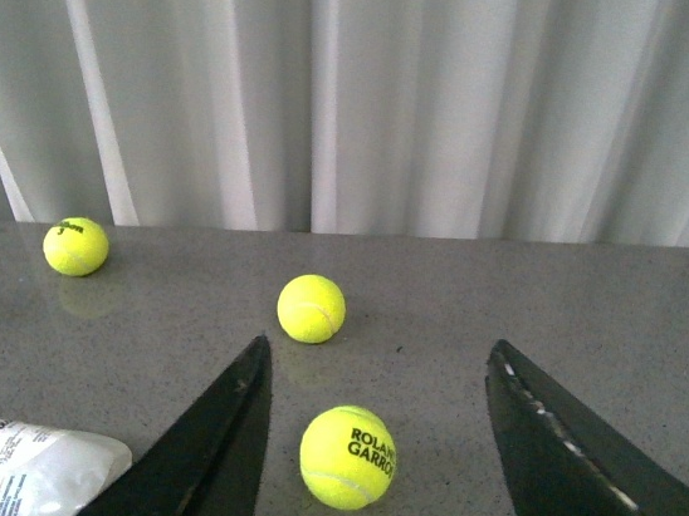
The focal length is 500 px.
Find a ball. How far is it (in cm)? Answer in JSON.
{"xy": [347, 453], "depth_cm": 33.0}
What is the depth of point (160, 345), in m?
0.497
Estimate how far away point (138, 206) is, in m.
0.688
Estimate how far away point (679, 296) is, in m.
0.589
